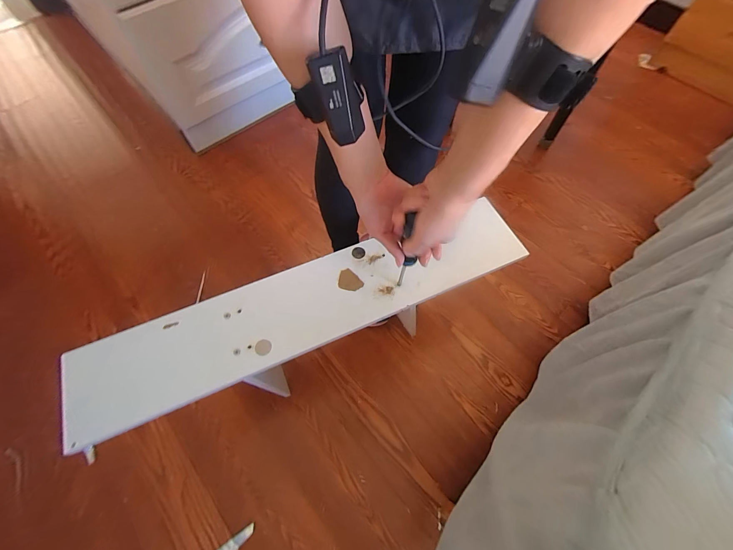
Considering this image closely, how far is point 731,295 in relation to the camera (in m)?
0.395

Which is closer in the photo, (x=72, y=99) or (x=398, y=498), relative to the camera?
(x=398, y=498)

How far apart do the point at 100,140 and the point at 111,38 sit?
39.6 centimetres

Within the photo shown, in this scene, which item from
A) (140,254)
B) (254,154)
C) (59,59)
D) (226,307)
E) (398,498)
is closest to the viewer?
(226,307)

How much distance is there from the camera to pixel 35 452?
68.9 centimetres

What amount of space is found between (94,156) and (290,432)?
1172 mm

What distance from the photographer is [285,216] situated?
0.950 m

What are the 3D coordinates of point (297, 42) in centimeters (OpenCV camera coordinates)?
(-5.7, -19.3, 26.0)

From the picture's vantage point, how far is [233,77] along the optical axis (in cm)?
95.8

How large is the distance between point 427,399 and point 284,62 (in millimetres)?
697

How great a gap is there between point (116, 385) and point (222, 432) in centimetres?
30.9

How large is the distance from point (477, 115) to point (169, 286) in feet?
2.819

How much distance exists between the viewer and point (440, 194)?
29.9 cm

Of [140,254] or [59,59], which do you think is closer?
[140,254]

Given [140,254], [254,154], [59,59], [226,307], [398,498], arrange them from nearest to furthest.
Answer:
[226,307] → [398,498] → [140,254] → [254,154] → [59,59]

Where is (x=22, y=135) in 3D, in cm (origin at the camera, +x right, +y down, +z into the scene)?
(-118.2, -48.0, 107.6)

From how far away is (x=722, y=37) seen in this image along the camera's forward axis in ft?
3.332

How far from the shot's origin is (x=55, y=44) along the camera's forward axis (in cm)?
133.2

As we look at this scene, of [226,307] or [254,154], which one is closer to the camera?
[226,307]

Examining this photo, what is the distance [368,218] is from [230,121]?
2.841 ft

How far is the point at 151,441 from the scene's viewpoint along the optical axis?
0.690 metres

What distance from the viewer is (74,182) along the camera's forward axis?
1.036 m

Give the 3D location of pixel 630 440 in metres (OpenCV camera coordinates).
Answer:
(0.276, 0.173, 0.327)
